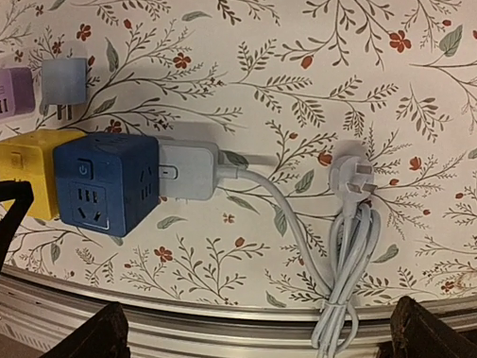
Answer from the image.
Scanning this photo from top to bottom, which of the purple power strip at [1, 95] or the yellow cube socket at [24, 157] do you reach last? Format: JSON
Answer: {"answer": "the yellow cube socket"}
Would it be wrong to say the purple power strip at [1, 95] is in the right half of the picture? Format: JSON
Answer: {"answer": "yes"}
